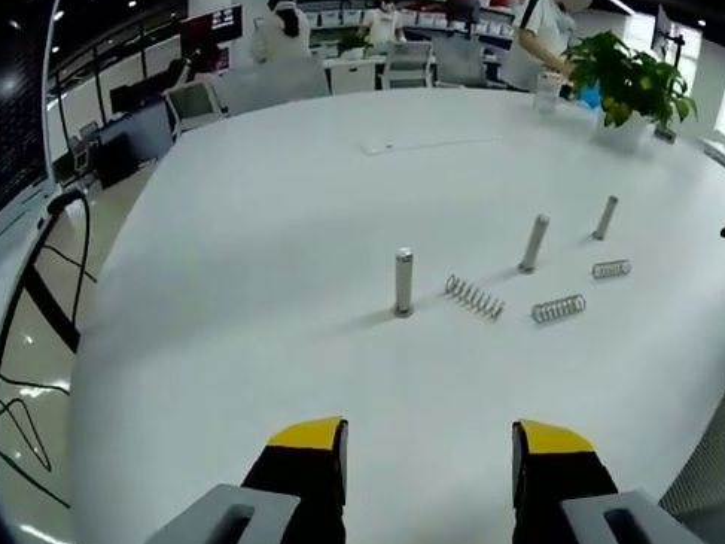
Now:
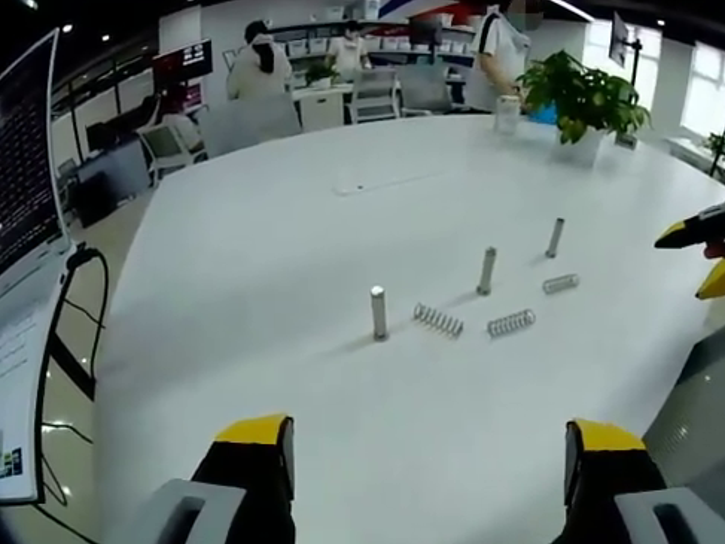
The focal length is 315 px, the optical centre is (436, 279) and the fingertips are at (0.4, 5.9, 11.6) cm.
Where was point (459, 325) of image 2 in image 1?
[499, 305]
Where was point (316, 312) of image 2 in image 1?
[330, 276]
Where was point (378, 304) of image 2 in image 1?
[405, 270]
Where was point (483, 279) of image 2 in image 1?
[528, 254]
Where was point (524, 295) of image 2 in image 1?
[571, 278]
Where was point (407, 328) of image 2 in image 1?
[436, 304]
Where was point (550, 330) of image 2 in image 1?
[597, 320]
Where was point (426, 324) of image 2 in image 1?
[460, 300]
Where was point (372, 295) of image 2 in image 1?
[398, 258]
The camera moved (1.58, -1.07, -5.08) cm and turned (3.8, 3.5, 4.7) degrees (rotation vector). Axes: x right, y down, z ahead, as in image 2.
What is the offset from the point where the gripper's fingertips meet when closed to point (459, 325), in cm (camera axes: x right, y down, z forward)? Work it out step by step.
In image 1: (499, 305)
Lens distortion: small
Corrected for the turn = (499, 305) rotated by (-3.8, -3.5, -4.7) degrees = (482, 321)
Shift in x = 482 - 459 = 23 px
Pixels from centre = 482 - 436 = 46 px
Depth = (focal length * move right - pixels from centre * move ahead) / shift = (315 * 1.58 - 46 * (-5.08)) / 23 = (497.7 - (-233.68)) / 23 = 731.38 / 23 = 31.8 cm
Right of the camera = (x - centre x) * depth / focal length = (459 - 436) * 31.8 / 315 = 2.3 cm
Down from the camera = (y - centre y) * depth / focal length = (325 - 279) * 31.8 / 315 = 4.6 cm
From the fingertips = (right, down, depth) - fingertips = (2.3, 4.6, 31.8) - (0.4, 5.9, 11.6) = (1.9, -1.3, 20.2) cm
Between the fingers? no
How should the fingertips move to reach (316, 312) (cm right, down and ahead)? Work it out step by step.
In image 1: (330, 276)
Lens distortion: small
Corrected for the turn = (330, 276) rotated by (-3.8, -3.5, -4.7) degrees = (309, 307)
Shift in x = 309 - 316 = -7 px, too small to triangulate
Depth ~ 32.0 cm
Right of the camera ~ -12.8 cm
Down from the camera ~ 3.5 cm
From the fingertips = (right, down, depth) - fingertips = (-12.8, 3.5, 32.0) - (0.4, 5.9, 11.6) = (-13.2, -2.4, 20.4) cm
Between the fingers? no
